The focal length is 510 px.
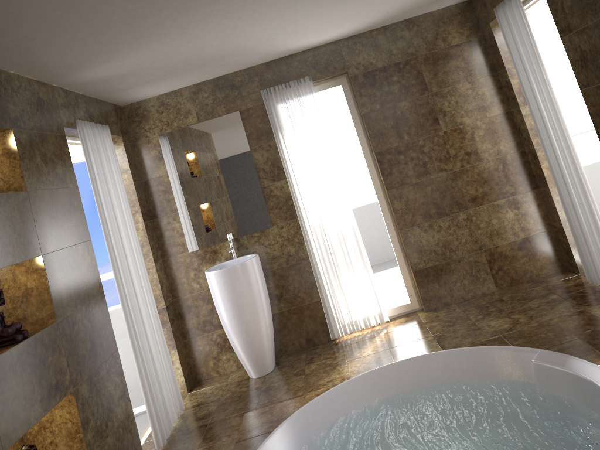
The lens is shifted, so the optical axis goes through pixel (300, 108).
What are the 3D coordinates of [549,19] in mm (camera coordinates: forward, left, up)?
(4184, -2065, 734)

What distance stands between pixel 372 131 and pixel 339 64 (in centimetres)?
68

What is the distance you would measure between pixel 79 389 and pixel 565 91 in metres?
4.00

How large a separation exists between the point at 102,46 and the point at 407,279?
318 cm

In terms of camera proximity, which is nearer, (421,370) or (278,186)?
(421,370)

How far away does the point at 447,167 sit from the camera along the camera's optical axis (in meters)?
4.46

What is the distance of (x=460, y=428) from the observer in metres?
2.39

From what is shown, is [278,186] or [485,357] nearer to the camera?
[485,357]

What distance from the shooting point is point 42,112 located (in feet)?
10.5

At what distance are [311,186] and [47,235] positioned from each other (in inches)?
87.9

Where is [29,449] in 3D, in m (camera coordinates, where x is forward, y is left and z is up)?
(2.30, 1.23, -1.55)

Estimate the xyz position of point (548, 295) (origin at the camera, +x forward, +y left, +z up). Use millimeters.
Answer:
(3881, -1906, -1434)

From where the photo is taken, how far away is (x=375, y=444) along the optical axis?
2466 mm

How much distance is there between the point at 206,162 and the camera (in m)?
4.54

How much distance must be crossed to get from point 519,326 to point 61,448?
2.90 metres

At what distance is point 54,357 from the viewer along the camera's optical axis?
8.44ft

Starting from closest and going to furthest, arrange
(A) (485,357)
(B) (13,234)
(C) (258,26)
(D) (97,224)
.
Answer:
(B) (13,234)
(A) (485,357)
(C) (258,26)
(D) (97,224)

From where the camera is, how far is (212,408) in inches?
146

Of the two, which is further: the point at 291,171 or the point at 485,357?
the point at 291,171

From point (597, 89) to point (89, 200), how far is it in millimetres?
3893

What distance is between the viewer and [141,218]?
4.31 m

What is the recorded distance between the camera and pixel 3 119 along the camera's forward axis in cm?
276

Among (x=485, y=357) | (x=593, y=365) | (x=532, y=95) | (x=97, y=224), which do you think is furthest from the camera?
(x=97, y=224)
